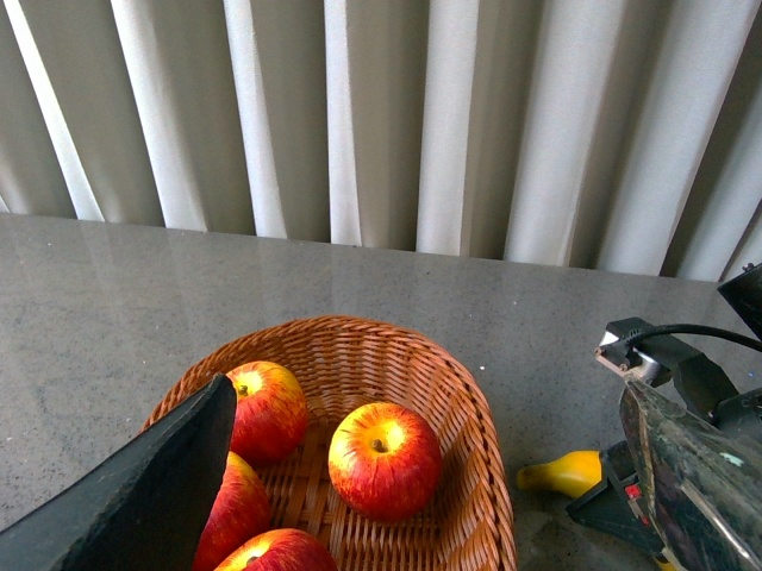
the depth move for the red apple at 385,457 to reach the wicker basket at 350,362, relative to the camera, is farther
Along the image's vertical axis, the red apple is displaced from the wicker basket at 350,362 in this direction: down.
